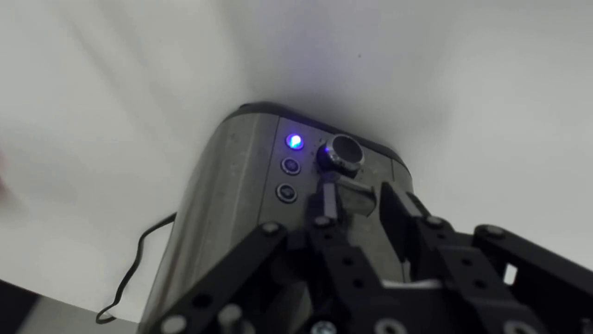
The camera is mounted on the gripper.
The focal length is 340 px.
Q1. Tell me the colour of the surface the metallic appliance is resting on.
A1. The surface is white.

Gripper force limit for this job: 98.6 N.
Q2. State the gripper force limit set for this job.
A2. 98.6 N

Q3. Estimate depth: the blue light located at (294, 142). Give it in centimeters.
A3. About 20.3 centimetres from the camera.

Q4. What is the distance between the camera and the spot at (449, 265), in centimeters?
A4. Its depth is about 9.7 centimetres.

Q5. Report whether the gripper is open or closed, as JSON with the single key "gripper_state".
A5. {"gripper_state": "open"}

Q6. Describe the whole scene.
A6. A silver metallic appliance that looks like a toaster sits on a white surface, with a round knob, a lever and a column of small buttons, one of them lit. A black gripper reaches in from the bottom of the view, close to the lever. A dark cord lies on the left.

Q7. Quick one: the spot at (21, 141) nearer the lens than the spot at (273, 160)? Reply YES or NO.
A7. NO

